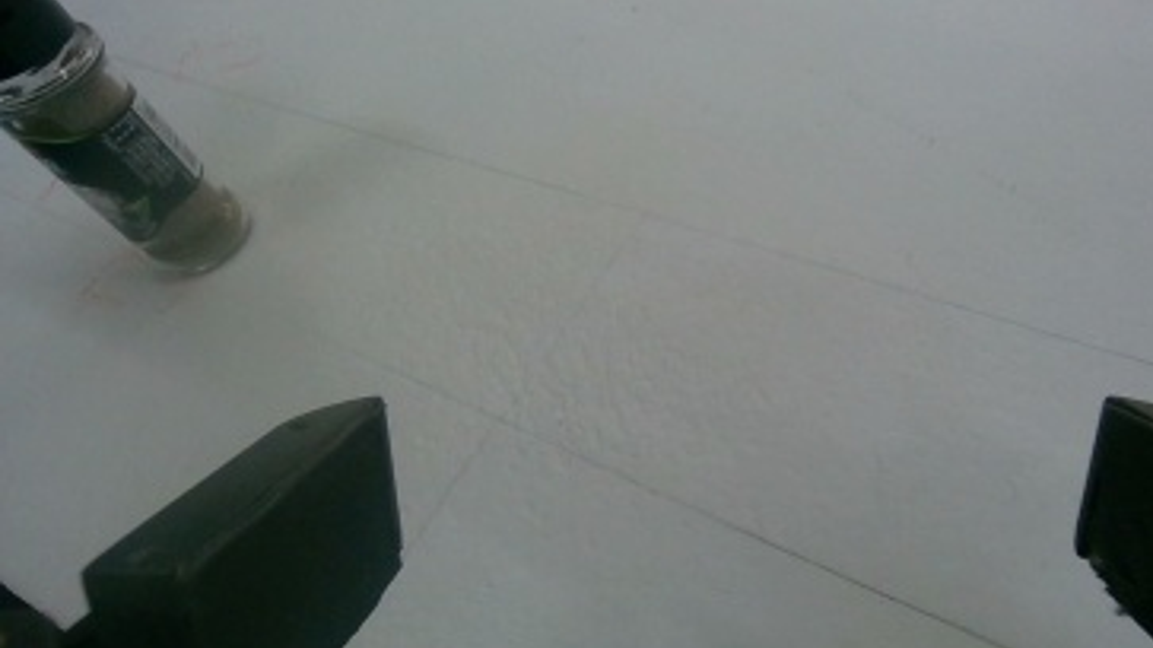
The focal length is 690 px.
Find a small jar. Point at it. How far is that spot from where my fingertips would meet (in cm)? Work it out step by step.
Where the fingertips would meet: pixel (726, 417), depth ≈ 11.2 cm
Small jar: pixel (77, 115), depth ≈ 21.0 cm
Forward = object depth − fingertip depth = 21.0 − 11.2 = 9.8 cm
Right of the fingertips ≈ -19.1 cm
Down from the fingertips ≈ -8.6 cm
Total distance = √(forward² + right² + down²) = √(9.8² + (-19.1)² + (-8.6)²) = 23.1 cm
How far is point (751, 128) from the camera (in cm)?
26.9
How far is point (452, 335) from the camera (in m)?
0.232
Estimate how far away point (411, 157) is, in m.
0.285
